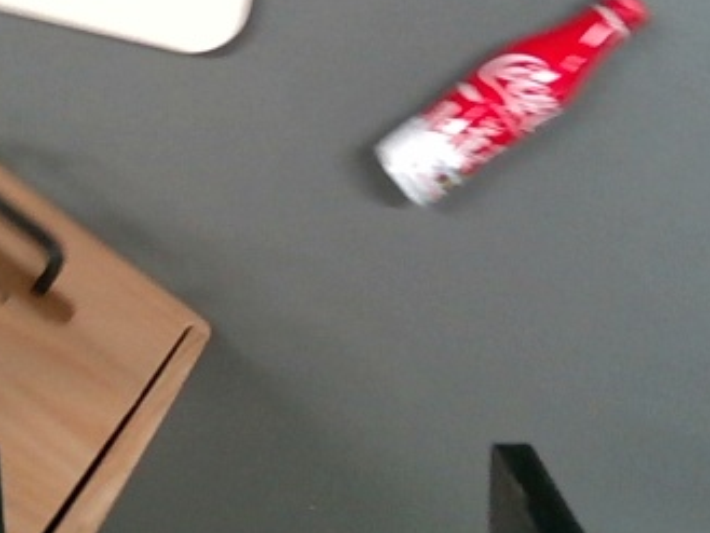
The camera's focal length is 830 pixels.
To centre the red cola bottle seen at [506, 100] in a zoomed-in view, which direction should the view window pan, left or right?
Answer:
right
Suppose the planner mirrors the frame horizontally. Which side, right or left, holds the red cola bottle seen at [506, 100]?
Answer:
left
